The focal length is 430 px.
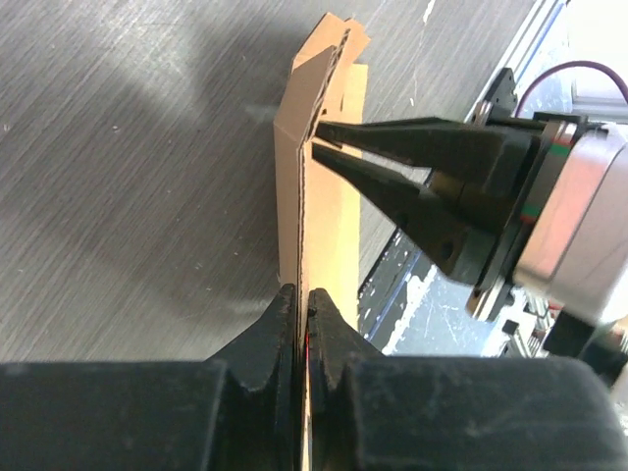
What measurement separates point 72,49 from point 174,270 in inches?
5.93

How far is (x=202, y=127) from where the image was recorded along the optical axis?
28.7 centimetres

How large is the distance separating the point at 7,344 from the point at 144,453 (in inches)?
10.63

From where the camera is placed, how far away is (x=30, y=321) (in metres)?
0.243

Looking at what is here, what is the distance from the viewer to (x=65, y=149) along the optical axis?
232 millimetres

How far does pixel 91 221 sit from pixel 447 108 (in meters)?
0.409

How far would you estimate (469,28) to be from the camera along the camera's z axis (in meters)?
0.488

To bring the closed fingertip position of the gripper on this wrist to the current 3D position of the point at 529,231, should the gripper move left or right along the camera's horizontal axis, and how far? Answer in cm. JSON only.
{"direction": "right", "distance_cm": 8.7}

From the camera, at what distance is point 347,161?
221mm

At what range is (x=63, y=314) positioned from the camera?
0.840 ft

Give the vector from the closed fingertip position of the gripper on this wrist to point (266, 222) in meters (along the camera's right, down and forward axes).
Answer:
(-0.035, -0.030, 0.202)

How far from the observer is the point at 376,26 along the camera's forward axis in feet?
1.244

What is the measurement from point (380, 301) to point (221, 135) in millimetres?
299

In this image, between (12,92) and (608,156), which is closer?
(608,156)

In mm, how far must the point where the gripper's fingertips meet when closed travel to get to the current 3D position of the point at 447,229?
66

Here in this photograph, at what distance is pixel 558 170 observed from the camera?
0.154 m

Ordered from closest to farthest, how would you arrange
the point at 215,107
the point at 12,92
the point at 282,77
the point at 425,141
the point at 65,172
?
the point at 425,141
the point at 12,92
the point at 65,172
the point at 215,107
the point at 282,77

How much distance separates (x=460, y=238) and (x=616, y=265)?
0.165 feet

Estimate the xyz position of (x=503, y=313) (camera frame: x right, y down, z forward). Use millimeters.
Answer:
(377, 155, 845)

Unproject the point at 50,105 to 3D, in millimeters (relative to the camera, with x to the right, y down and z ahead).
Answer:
(-140, -69, 222)

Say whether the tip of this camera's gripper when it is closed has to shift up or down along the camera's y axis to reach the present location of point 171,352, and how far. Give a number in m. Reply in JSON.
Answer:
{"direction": "down", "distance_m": 0.070}

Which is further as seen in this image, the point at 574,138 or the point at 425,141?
the point at 425,141

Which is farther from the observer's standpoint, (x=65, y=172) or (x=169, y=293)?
(x=169, y=293)

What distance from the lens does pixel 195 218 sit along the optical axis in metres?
0.303

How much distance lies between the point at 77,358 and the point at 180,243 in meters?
0.099

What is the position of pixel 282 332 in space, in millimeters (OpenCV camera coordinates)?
(-7, 21, 94)

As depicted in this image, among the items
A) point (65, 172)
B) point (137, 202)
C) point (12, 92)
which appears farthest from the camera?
point (137, 202)
